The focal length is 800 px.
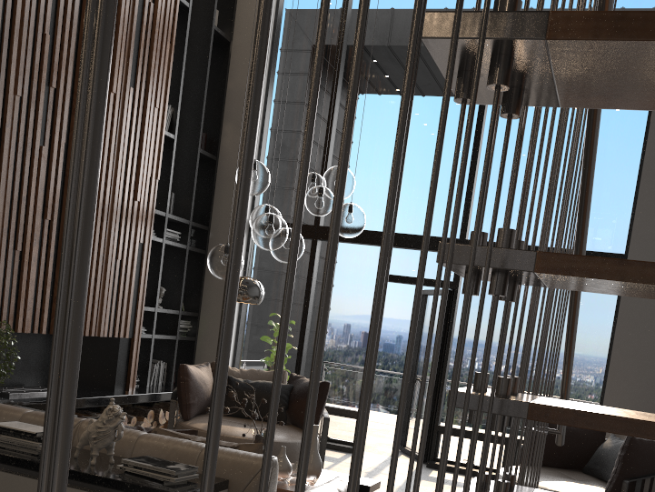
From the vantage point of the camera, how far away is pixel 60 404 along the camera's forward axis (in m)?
0.27

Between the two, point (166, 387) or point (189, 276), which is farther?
point (189, 276)

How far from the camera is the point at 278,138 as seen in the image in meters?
9.85

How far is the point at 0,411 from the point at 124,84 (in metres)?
4.53

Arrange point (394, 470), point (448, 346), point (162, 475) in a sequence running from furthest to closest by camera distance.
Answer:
point (448, 346) > point (162, 475) > point (394, 470)

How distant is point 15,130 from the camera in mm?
6415

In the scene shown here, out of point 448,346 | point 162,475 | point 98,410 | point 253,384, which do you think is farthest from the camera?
point 448,346

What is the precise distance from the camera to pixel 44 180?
6.75 meters

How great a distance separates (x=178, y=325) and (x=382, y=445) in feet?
9.57

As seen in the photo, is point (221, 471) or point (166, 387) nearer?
point (221, 471)

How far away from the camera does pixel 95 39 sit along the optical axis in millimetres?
280

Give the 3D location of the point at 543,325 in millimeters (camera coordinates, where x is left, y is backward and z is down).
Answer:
(-529, -1943, 191)

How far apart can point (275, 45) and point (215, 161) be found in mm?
1512

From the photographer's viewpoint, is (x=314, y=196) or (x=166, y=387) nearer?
(x=314, y=196)

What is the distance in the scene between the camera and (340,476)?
4063mm

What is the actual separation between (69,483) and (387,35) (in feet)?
24.3

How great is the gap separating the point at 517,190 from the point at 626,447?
3.65m

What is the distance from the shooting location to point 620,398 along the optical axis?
310 inches

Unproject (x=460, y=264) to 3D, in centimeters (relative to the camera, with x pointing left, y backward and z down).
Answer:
(-19, -114, 3)

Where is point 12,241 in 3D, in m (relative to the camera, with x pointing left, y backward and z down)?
(2.49, -6.41, -0.03)

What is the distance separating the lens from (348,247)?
936 centimetres

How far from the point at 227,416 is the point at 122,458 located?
4069mm

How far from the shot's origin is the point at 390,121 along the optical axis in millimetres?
9398
